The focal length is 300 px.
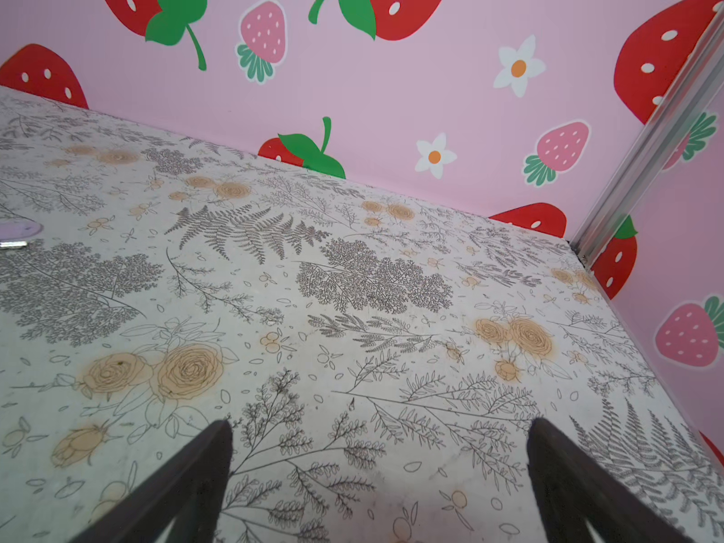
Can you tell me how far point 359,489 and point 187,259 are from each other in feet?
0.735

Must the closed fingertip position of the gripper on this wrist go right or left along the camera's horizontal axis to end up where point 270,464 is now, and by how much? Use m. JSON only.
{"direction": "left", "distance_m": 0.054}

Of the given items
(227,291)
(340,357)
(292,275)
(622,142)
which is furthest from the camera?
(622,142)

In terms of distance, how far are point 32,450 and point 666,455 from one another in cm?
39.2

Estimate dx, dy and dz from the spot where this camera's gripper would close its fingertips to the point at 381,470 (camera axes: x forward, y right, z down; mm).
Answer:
(82, 7, 60)

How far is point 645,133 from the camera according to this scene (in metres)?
0.383

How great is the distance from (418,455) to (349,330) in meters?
0.099

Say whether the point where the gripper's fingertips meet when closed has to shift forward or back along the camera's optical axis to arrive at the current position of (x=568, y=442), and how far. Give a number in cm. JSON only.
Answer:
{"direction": "back", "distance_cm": 1.8}

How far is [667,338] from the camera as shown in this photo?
0.331 m

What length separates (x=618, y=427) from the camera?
0.223 metres

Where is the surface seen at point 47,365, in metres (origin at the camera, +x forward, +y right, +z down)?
(0.193, -0.186, 0.052)

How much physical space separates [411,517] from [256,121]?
0.510 meters

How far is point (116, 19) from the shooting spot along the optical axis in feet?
1.466

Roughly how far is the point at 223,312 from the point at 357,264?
0.131 metres

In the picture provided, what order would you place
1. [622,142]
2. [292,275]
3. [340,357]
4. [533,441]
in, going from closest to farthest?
[533,441], [340,357], [292,275], [622,142]

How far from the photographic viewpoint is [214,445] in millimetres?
88

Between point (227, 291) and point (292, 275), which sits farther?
point (292, 275)

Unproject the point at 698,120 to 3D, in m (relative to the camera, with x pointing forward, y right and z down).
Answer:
(0.342, 0.413, -0.173)

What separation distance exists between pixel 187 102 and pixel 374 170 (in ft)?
1.021

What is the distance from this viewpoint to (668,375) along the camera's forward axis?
32.2 cm

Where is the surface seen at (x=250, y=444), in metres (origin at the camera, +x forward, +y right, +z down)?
(0.178, -0.062, 0.091)

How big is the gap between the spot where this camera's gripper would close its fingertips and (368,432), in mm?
108

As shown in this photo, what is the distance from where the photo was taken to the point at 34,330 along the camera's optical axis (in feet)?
0.683

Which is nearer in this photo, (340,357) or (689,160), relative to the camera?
(340,357)

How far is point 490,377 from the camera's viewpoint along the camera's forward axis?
0.783ft

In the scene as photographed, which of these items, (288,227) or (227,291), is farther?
(288,227)

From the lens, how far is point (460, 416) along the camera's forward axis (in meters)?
0.210
